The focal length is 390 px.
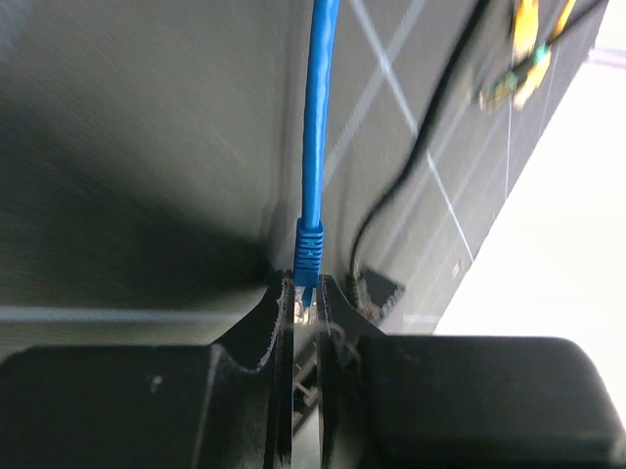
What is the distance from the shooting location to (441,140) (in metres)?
0.231

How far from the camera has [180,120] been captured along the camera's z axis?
8.5 centimetres

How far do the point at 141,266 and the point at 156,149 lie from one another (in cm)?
3.0

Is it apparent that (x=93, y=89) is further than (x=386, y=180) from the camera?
No

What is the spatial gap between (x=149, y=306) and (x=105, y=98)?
5.5 centimetres

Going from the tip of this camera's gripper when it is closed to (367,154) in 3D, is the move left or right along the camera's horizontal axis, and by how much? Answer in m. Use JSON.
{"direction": "right", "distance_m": 0.026}

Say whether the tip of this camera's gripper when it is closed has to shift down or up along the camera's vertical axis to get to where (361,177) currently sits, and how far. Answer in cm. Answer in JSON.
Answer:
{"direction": "up", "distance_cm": 4.4}

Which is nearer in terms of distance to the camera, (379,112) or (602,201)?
(379,112)

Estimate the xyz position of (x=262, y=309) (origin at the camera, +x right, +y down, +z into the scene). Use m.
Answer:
(-0.014, 0.020, 0.106)

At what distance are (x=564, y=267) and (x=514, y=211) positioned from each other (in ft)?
0.396

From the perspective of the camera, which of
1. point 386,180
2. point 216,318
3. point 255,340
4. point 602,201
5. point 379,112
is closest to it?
point 255,340

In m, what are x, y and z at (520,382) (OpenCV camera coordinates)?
(0.017, 0.012, 0.032)

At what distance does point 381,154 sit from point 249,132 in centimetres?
8.6

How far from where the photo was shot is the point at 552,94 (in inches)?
19.64

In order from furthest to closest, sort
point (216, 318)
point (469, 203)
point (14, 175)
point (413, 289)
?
point (469, 203) → point (413, 289) → point (216, 318) → point (14, 175)

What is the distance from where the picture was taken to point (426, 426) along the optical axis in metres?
0.030

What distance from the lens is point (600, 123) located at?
634 mm

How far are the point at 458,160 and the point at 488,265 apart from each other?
453mm

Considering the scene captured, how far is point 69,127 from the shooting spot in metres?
0.068

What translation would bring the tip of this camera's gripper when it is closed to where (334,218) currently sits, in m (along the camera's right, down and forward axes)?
(0.012, -0.026, 0.015)

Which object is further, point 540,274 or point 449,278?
point 540,274

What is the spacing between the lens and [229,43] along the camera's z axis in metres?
0.086

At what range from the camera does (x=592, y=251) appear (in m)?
0.607

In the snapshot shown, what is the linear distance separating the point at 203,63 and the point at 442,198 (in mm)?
241

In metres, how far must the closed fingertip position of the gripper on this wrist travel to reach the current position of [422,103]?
0.105

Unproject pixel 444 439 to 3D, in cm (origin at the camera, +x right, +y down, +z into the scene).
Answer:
(1.0, 1.6, 2.9)

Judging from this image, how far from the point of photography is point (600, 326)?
1.928 ft
